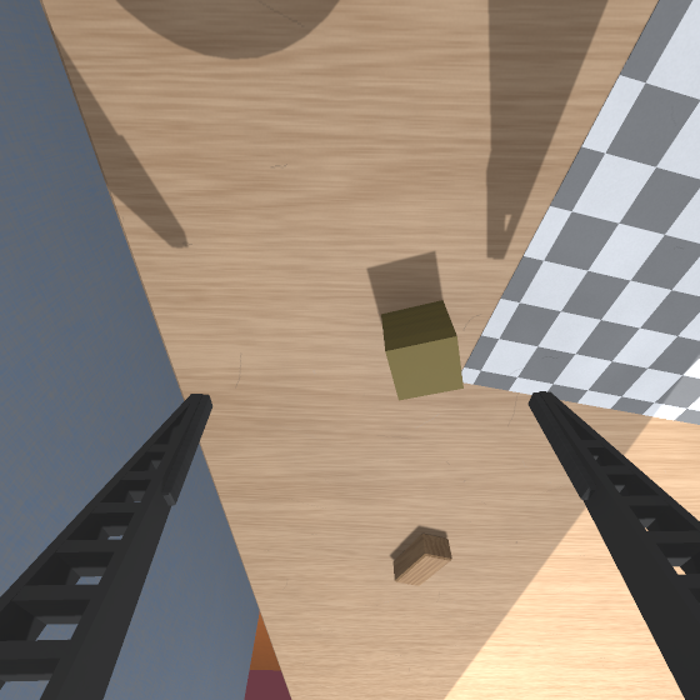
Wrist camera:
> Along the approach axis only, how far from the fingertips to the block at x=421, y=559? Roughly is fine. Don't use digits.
One inch.
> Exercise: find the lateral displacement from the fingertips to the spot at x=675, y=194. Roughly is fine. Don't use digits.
Right four inches.
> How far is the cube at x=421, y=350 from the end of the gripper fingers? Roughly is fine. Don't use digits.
One inch.
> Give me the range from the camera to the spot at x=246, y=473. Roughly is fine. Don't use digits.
Nine inches.
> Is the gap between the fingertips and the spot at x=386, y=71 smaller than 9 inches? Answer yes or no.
Yes.
